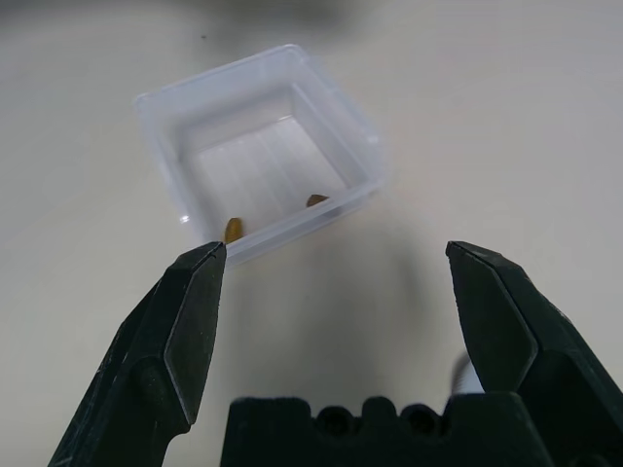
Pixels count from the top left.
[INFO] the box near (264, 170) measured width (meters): 0.124
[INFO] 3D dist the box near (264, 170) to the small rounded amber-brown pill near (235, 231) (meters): 0.049
